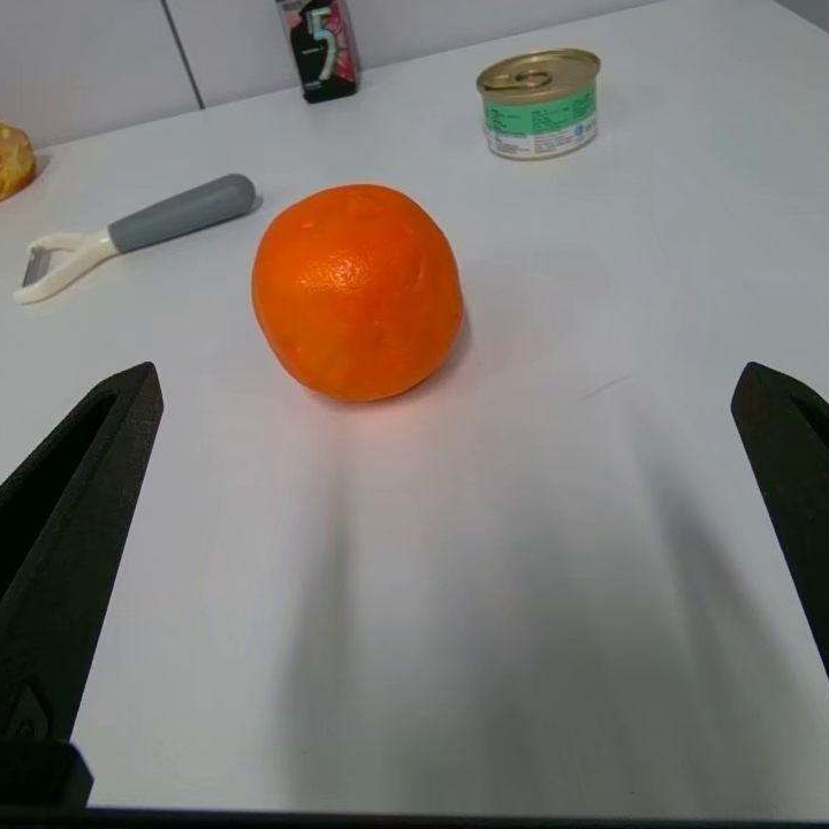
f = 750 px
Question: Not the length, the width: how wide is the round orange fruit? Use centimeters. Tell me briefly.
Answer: Probably around 6.8 cm.

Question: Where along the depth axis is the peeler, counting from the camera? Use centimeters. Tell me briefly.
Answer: Roughly 39.8 cm.

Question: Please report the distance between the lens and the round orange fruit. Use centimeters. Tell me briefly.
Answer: Around 23.2 cm.

